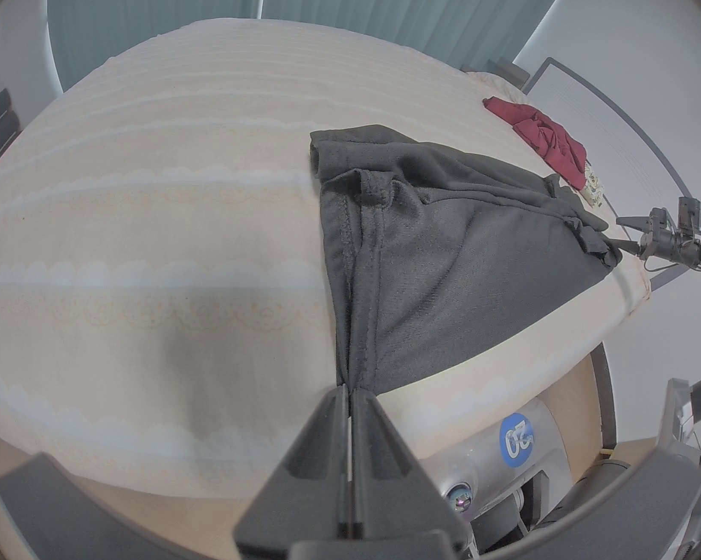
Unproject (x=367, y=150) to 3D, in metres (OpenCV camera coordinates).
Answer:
(0.013, -0.093, 0.144)

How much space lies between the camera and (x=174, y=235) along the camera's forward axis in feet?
0.33

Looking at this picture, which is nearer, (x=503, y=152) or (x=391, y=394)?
(x=391, y=394)

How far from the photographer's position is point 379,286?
0.388 feet

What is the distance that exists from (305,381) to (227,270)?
0.213ft

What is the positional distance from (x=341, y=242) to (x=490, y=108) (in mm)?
734

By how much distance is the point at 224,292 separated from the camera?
3.77 inches

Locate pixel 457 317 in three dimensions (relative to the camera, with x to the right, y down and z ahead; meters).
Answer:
(0.065, 0.023, 0.125)

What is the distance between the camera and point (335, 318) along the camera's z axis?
105mm

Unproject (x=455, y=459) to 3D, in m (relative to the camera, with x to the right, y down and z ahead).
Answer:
(0.055, 0.093, 0.088)

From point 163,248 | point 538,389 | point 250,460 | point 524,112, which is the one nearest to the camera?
point 250,460

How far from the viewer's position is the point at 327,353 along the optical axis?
0.10 metres

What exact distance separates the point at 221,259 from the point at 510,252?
218 mm

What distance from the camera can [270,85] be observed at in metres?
0.20

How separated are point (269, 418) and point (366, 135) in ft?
0.69

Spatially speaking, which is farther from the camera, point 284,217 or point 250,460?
point 284,217

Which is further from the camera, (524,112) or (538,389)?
(524,112)

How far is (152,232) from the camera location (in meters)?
0.10

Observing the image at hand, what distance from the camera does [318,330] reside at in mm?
101

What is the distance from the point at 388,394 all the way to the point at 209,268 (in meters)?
0.11

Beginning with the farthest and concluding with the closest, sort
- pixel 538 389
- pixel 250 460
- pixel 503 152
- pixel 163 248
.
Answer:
pixel 503 152, pixel 538 389, pixel 163 248, pixel 250 460

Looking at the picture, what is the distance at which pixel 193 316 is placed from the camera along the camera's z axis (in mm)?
87
